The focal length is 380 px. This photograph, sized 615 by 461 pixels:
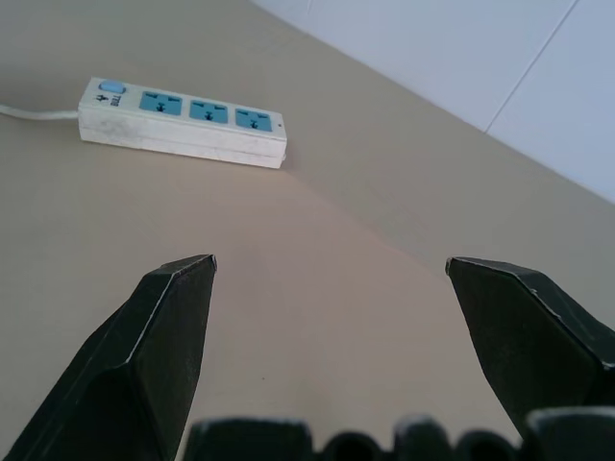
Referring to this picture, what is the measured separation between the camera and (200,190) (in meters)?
0.318

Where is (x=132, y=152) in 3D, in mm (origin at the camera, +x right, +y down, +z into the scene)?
(-147, -67, 326)

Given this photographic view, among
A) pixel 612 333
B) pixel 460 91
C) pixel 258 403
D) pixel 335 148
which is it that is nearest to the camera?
pixel 612 333

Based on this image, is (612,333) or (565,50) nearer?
(612,333)

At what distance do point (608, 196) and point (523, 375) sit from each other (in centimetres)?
63.8

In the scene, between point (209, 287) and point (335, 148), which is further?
point (335, 148)

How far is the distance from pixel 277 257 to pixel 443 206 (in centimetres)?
22.0

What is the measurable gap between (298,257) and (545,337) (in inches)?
9.22

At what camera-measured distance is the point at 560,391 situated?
0.063 meters

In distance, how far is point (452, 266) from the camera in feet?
0.329

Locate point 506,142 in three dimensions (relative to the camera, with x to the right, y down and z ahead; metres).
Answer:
(0.319, -0.136, 0.588)

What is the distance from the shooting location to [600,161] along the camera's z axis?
0.537 meters

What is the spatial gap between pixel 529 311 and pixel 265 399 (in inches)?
6.69

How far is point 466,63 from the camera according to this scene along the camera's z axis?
563mm

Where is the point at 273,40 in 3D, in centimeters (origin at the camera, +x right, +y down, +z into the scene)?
(-4.9, -31.7, 63.3)

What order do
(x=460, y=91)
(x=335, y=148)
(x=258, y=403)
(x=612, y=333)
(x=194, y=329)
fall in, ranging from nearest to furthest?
1. (x=612, y=333)
2. (x=194, y=329)
3. (x=258, y=403)
4. (x=335, y=148)
5. (x=460, y=91)

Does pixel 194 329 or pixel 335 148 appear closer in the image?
pixel 194 329

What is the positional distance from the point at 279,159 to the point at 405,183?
0.490 feet

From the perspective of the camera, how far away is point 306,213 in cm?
33.7

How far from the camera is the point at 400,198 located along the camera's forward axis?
0.399 meters

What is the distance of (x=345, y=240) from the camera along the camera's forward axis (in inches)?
12.86

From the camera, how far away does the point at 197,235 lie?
0.919 ft

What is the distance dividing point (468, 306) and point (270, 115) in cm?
32.2
